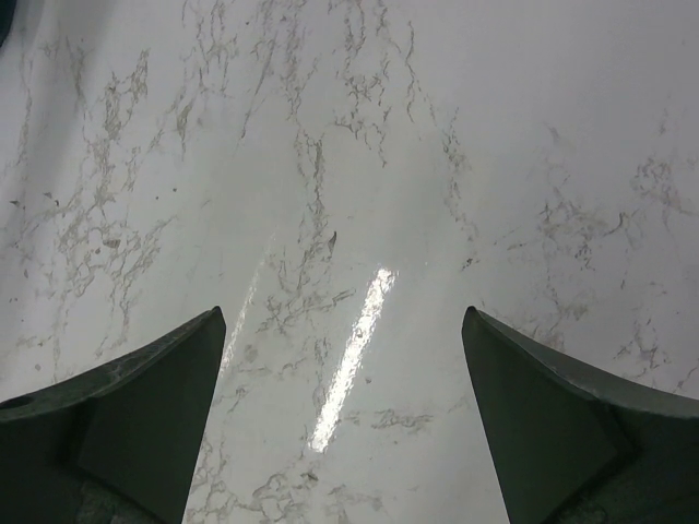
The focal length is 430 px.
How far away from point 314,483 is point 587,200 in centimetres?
24.4

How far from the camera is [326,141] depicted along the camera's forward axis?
304mm

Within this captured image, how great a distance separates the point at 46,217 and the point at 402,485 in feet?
1.478

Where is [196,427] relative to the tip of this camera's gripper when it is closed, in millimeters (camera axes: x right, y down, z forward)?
(-42, 27, -26)

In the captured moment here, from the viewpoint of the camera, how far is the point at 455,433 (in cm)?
24.8

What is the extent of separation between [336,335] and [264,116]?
178 millimetres

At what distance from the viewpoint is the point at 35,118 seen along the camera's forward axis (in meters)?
0.483

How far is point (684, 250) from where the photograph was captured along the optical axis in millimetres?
206

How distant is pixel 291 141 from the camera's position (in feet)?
1.043

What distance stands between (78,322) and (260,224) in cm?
23.8

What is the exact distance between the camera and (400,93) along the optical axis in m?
0.281

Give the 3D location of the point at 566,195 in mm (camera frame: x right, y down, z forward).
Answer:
(119, -37, 232)

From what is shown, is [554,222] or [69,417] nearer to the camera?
[69,417]

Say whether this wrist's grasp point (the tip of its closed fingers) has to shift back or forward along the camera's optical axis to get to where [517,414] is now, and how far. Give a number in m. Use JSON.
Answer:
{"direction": "back", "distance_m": 0.045}

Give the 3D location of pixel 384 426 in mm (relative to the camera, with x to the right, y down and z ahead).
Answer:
(24, 103, 268)

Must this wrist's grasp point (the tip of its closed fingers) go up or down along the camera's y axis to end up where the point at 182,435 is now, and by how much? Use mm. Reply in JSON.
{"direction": "down", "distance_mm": 25}

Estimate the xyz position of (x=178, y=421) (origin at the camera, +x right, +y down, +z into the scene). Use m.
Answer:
(-0.044, 0.041, 0.110)

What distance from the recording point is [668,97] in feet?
0.702

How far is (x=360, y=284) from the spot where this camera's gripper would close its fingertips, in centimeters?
13.5

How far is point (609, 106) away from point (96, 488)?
268mm

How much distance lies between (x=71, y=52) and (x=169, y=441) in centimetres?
51.7

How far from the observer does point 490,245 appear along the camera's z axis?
0.812 ft

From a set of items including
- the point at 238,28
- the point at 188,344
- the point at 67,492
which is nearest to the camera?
the point at 67,492

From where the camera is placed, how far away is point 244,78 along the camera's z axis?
344 mm

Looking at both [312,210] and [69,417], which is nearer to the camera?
[69,417]

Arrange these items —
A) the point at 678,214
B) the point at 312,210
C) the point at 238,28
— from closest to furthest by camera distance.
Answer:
the point at 678,214, the point at 312,210, the point at 238,28
